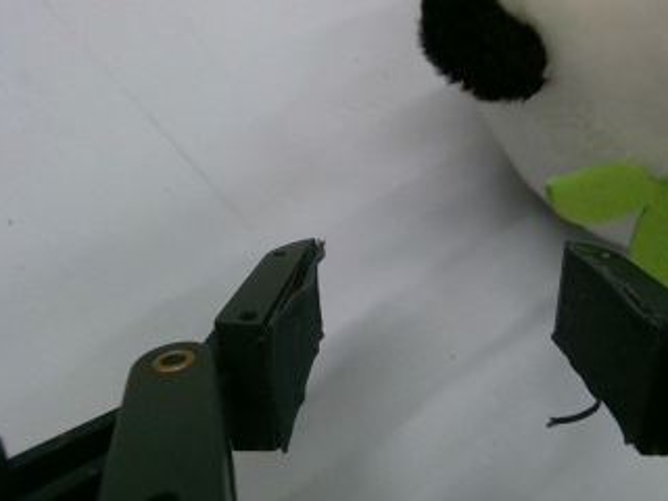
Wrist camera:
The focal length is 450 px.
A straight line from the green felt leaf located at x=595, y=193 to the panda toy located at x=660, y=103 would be 2 cm long.
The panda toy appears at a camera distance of 10 cm.
